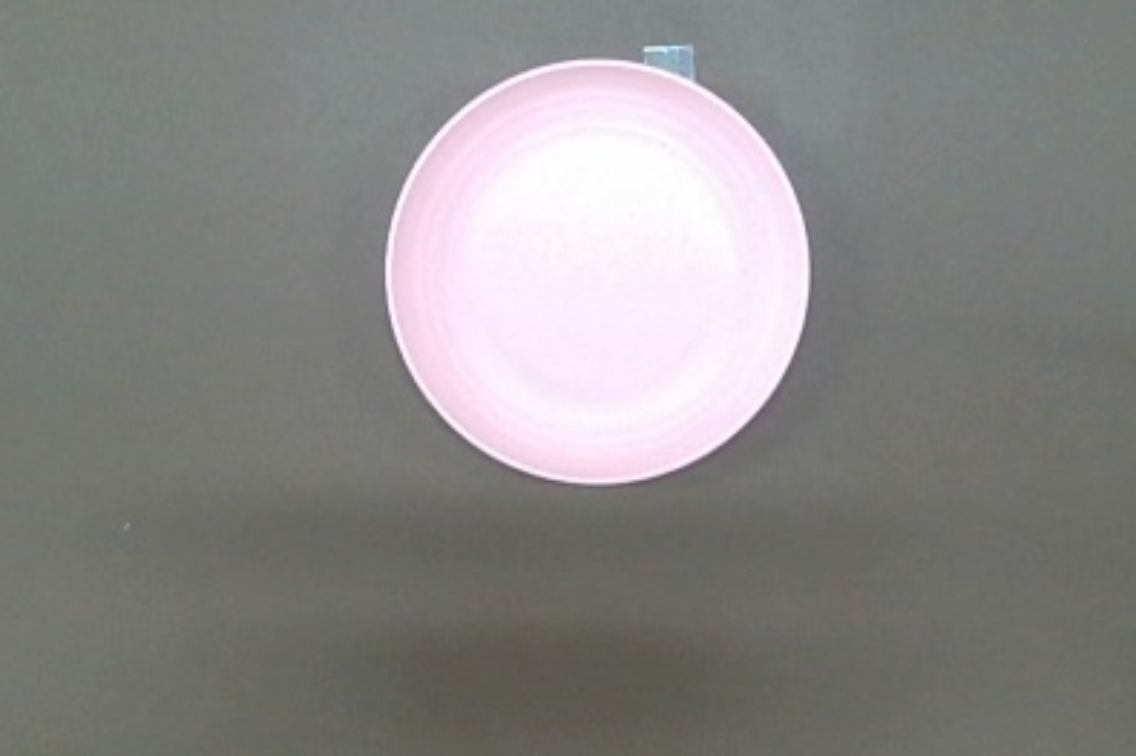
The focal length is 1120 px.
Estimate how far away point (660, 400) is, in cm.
54.2
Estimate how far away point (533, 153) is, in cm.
53.2
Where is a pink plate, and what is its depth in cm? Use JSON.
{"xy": [599, 234], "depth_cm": 53.6}
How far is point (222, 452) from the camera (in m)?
0.56
